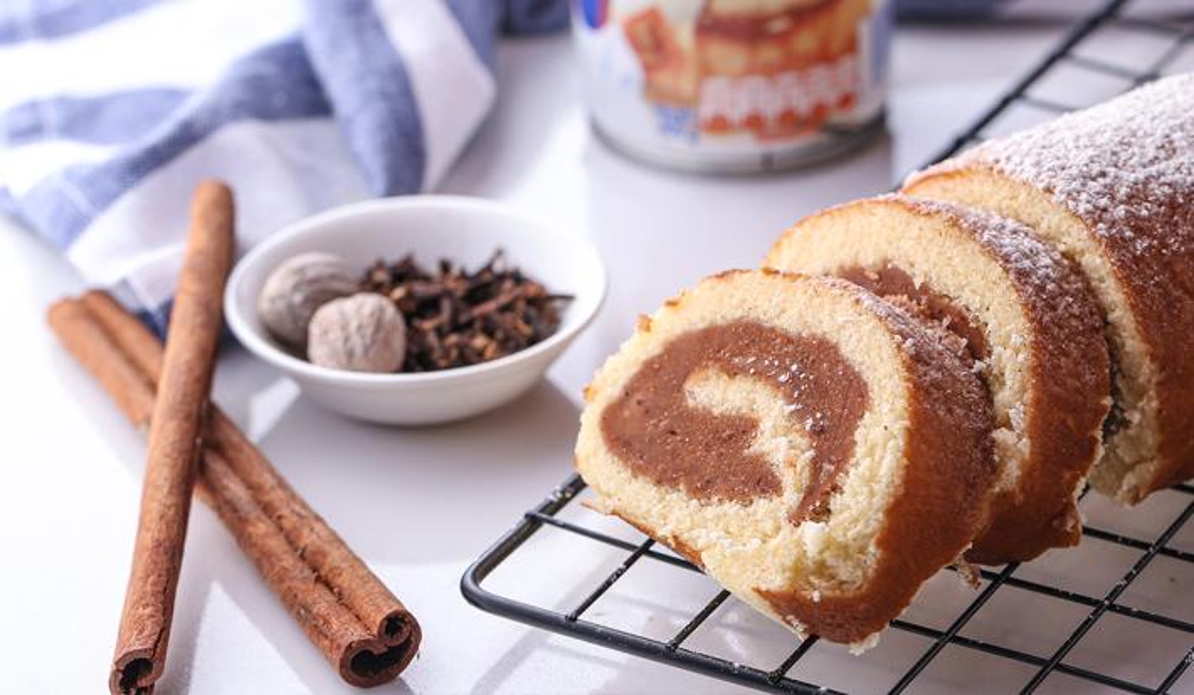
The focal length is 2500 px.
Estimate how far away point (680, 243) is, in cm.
65.1
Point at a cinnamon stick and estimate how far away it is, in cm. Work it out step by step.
Location: (243, 510)
Edges: (71, 302), (401, 672)
Size in pixels = sqrt((401 - 71)**2 + (672 - 302)**2) = 496 px
Physical size ~ 10.1 cm
Distance = focal length * physical size / size in pixels = 2500 * 10.1 / 496 = 50.9 cm
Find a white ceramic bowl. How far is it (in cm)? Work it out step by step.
Location: (429, 246)
Edges: (227, 313), (604, 283)
Size in pixels = sqrt((604 - 227)**2 + (313 - 283)**2) = 378 px
Physical size ~ 9.1 cm
Distance = focal length * physical size / size in pixels = 2500 * 9.1 / 378 = 60.2 cm
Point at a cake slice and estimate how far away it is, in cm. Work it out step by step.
Location: (794, 446)
Edges: (599, 372), (979, 520)
Size in pixels = sqrt((979 - 599)**2 + (520 - 372)**2) = 408 px
Physical size ~ 7.7 cm
Distance = focal length * physical size / size in pixels = 2500 * 7.7 / 408 = 47.2 cm
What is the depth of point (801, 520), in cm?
45.9
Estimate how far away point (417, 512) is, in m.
0.544
